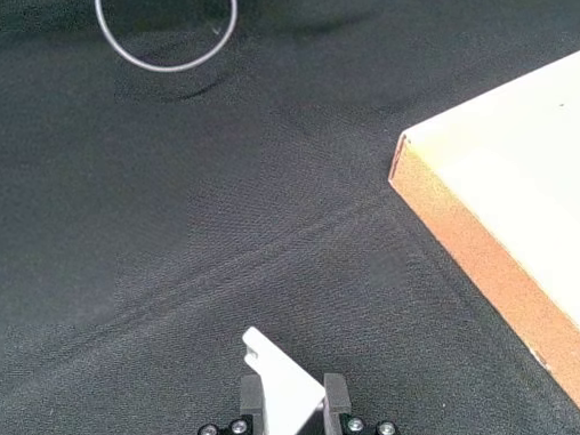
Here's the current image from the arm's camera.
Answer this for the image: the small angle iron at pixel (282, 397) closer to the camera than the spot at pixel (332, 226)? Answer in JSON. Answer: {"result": true}
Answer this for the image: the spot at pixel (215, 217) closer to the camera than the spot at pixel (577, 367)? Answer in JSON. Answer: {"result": false}
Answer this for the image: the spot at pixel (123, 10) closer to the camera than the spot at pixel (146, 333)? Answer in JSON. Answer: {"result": false}
